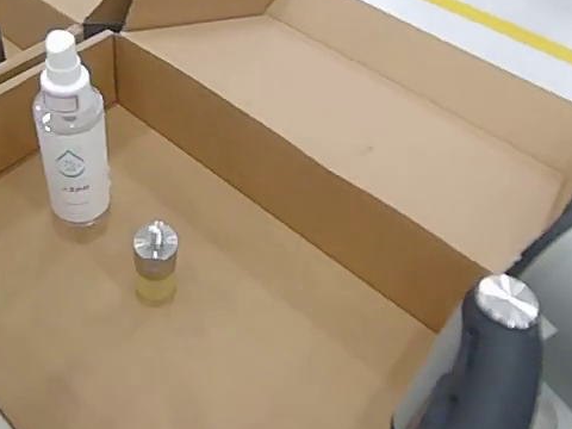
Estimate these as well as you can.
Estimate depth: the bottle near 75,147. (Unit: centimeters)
32.6 centimeters
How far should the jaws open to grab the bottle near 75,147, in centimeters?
3.8 centimeters
